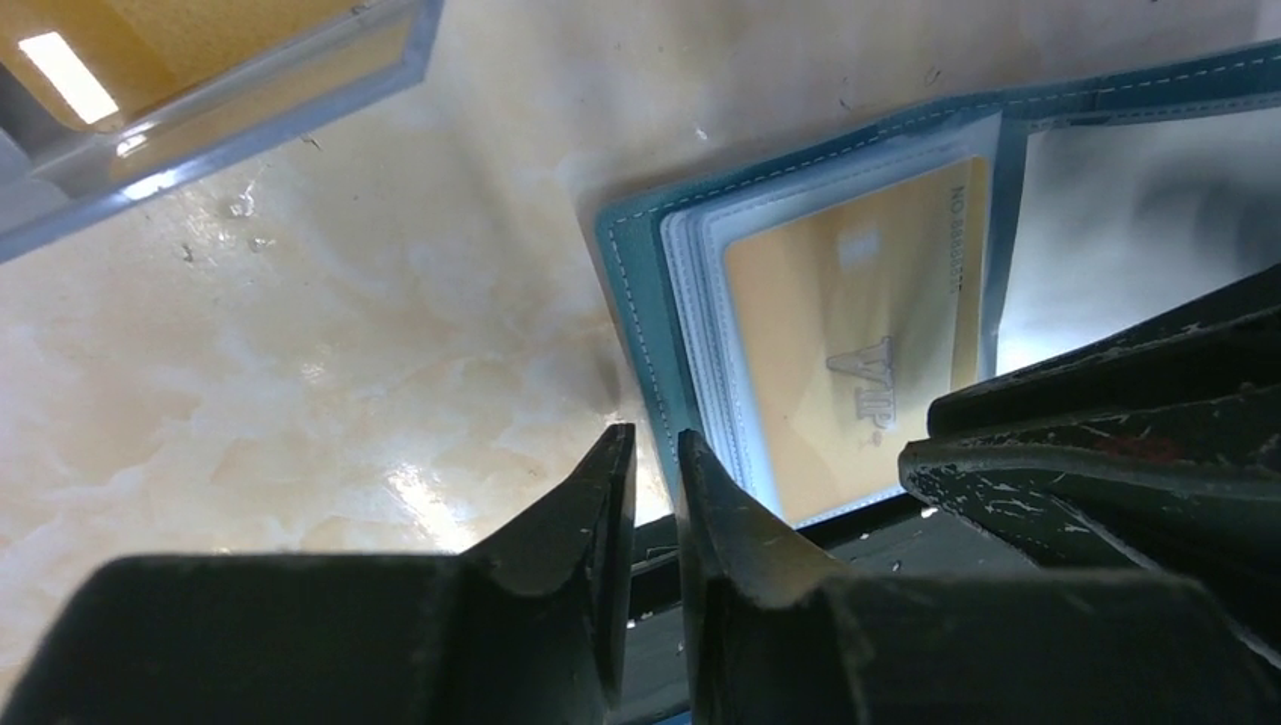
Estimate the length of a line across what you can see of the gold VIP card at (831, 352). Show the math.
Actual size ≈ 5.3 cm
Edges: (751, 372), (977, 317)
Size in pixels = √((977 − 751)² + (372 − 317)²) = 233 px
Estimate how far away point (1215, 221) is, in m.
0.122
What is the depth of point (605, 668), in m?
0.084
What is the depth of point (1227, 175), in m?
0.117
